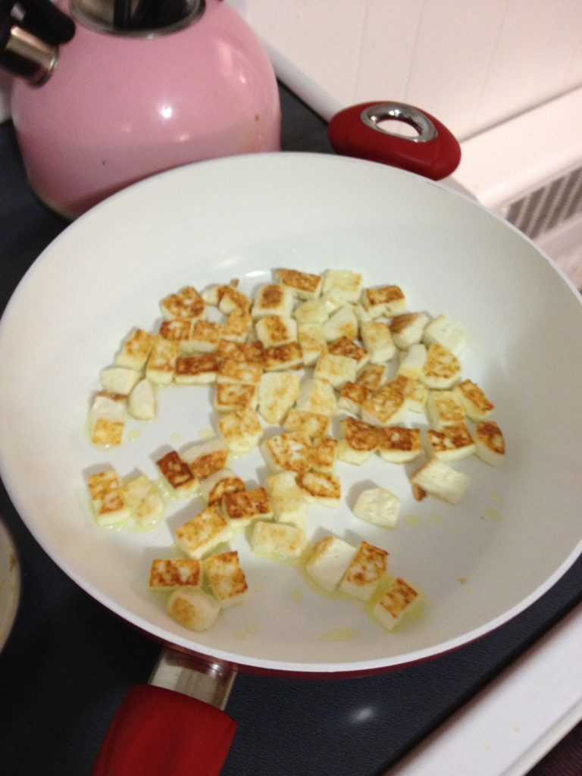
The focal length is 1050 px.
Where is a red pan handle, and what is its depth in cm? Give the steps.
Position in the image: (391, 144)
Opposite edges: (329, 123), (459, 155)
Size in pixels = √((459 − 329)² + (155 − 123)²) = 134 px
Actual size ≈ 9.0 cm
Distance = focal length × actual size ÷ size in pixels = 1050 × 9.0 ÷ 134 = 70.5 cm
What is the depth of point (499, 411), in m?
0.675
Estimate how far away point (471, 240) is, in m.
0.700
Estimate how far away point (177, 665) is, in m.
0.514
